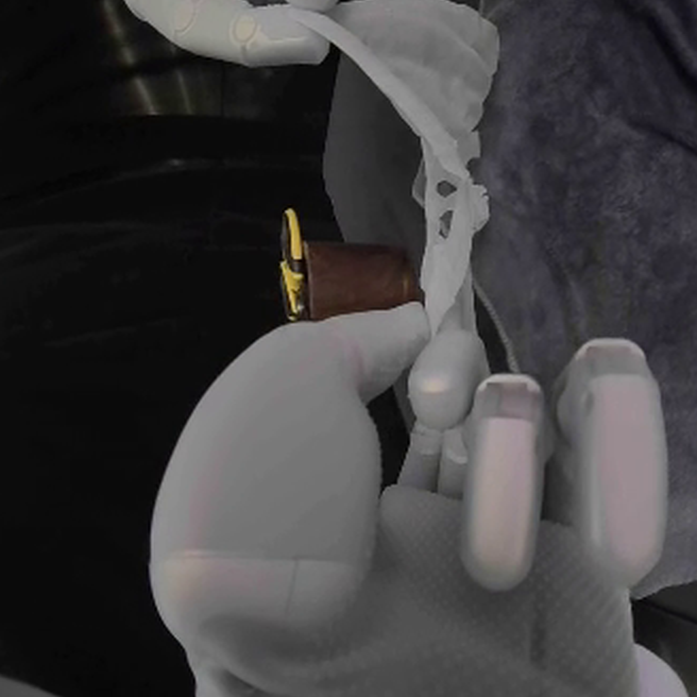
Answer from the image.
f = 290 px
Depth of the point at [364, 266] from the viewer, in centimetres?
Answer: Approximately 26.9 cm
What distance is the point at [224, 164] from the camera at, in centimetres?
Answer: Approximately 90.2 cm
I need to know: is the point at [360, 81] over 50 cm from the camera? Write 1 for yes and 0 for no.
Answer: 0
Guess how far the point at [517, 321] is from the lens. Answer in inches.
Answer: Approximately 6.5 in
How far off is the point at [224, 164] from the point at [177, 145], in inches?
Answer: Approximately 7.3 in
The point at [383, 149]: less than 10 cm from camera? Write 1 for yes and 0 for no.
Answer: 0
